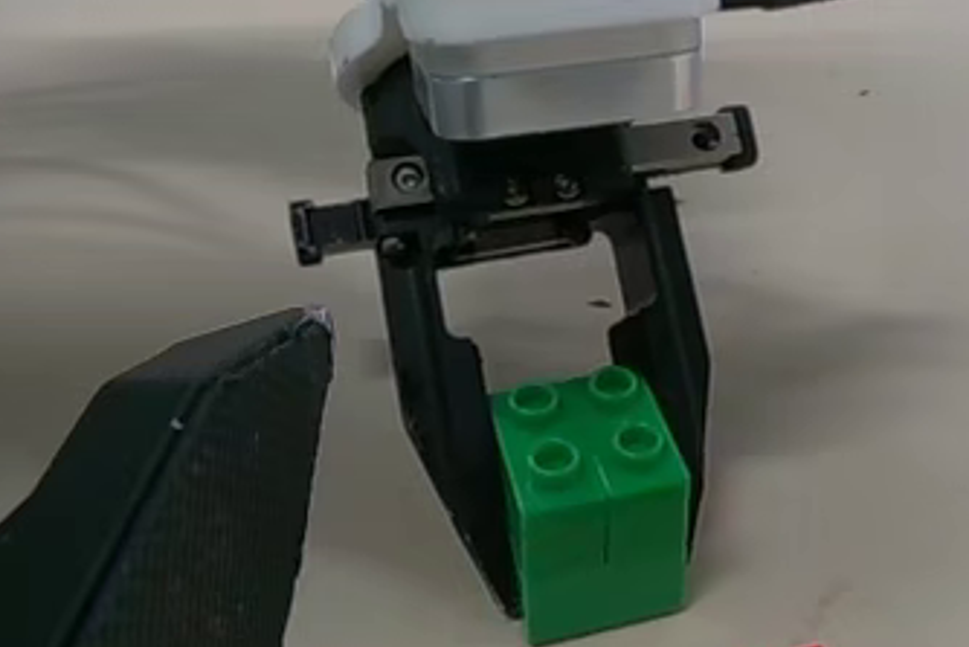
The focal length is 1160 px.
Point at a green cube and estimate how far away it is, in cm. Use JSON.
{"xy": [596, 474], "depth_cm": 19.0}
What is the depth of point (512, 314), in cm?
28.0
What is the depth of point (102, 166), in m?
0.34
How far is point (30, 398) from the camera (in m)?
0.26
